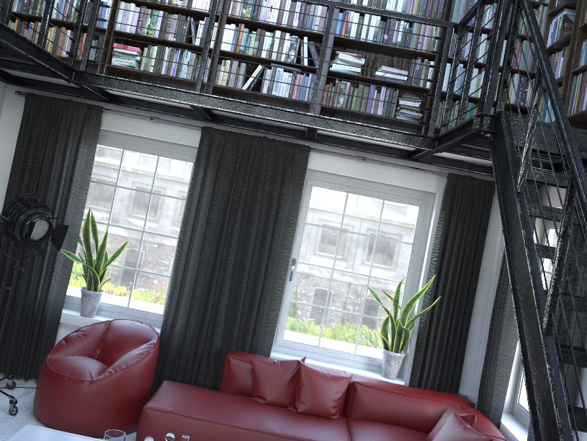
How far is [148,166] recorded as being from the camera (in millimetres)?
5589

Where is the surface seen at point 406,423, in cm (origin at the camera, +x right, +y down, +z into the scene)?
(86, 154, 500)

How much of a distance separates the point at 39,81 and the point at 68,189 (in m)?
0.98

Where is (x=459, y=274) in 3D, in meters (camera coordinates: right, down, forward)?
(1.37, 0.44, 5.34)

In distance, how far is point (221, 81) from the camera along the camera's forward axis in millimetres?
5156

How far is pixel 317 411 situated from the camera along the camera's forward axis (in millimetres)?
4798

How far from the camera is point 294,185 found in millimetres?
5320

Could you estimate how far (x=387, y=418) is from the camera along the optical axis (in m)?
5.00

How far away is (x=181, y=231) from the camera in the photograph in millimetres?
5390

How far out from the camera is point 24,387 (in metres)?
5.23

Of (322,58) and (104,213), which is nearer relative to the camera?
(322,58)

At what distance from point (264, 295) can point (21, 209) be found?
6.64ft

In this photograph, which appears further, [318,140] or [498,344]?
[318,140]

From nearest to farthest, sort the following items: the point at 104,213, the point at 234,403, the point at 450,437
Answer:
the point at 450,437
the point at 234,403
the point at 104,213

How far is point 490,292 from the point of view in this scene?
214 inches

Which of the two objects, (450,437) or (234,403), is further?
(234,403)

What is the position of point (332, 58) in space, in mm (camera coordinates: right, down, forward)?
(334, -1386, 5401)

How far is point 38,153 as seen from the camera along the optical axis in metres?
5.37

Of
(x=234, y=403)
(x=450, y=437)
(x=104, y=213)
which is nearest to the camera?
(x=450, y=437)

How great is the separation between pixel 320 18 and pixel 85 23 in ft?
6.39

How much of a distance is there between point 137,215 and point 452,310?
2.81 meters

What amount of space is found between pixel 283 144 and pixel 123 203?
4.99ft

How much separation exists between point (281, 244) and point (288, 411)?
131 centimetres
